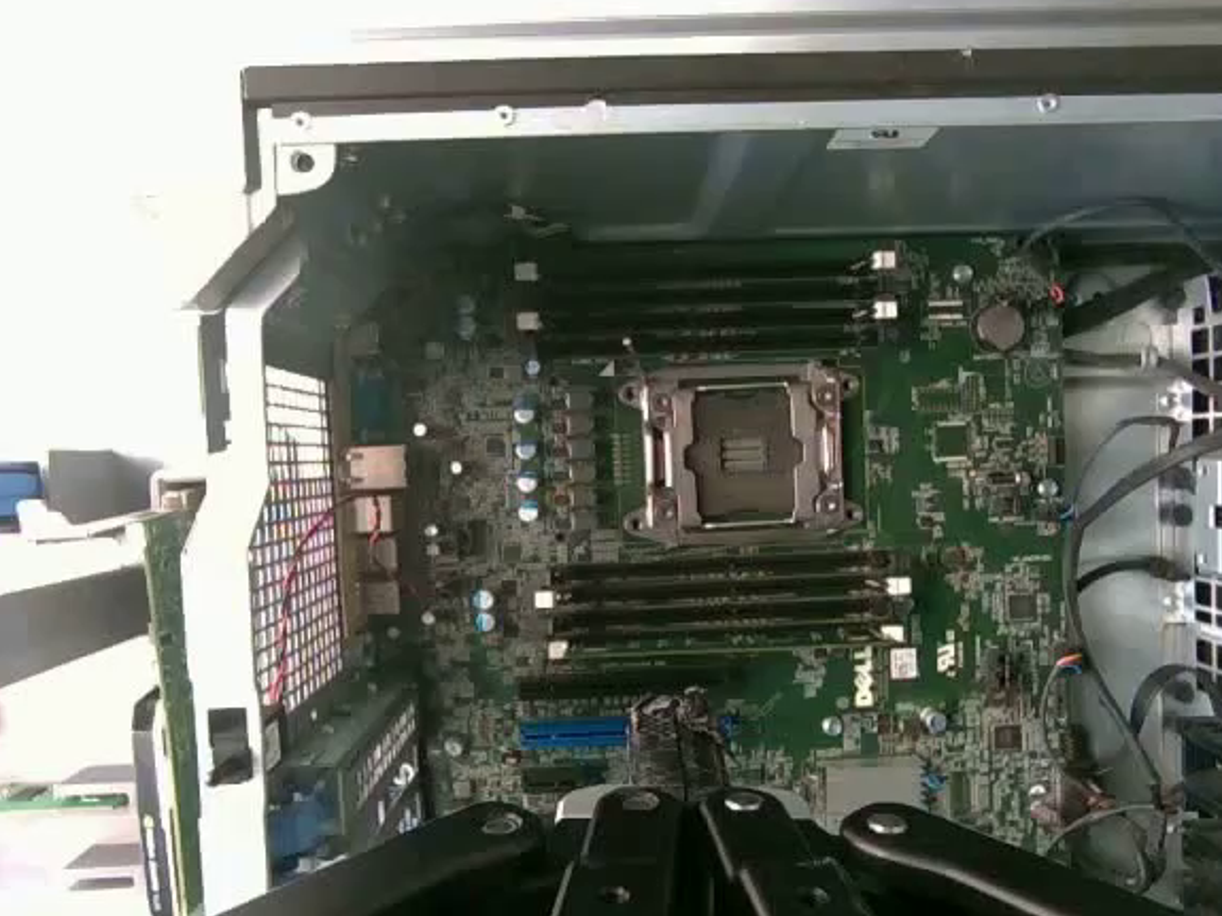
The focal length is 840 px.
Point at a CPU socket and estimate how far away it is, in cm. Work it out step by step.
Pixel: (740, 436)
Edges: (645, 458), (841, 449)
Size in pixels = sqrt((841 - 645)^2 + (458 - 449)^2) = 196 px
Actual size ≈ 8.3 cm
Depth = focal length * actual size / size in pixels = 840 * 8.3 / 196 = 35.6 cm
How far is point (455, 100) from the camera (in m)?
0.207
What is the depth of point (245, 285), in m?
0.221
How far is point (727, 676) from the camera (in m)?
0.364
